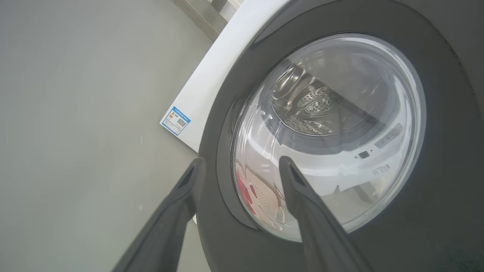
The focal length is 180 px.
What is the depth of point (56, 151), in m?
0.449
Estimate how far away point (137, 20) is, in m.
0.761
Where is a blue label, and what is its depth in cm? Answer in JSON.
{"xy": [176, 121], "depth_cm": 61.4}
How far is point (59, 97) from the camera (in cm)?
49.2
